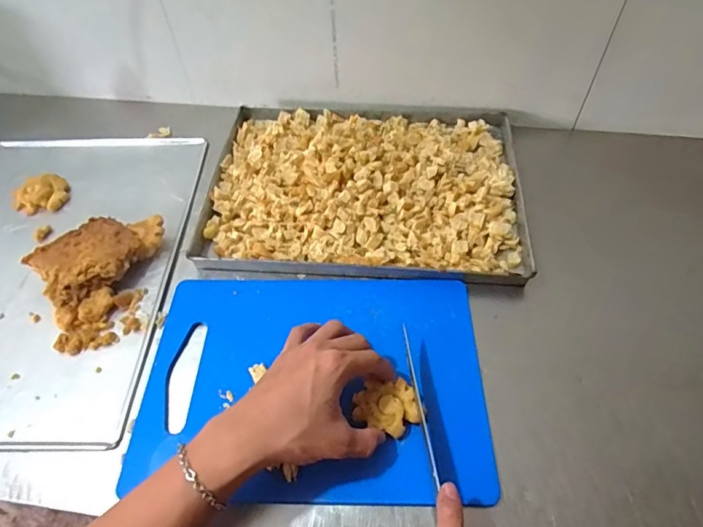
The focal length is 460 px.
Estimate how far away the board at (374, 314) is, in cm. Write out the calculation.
Opposite edges: (117, 479), (500, 484)
Real size: about 39.5 cm
Size in the image = sqrt((500 - 117)^2 + (484 - 479)^2) = 383 px
Distance = focal length * real size / size in the image = 460 * 39.5 / 383 = 47.4 cm
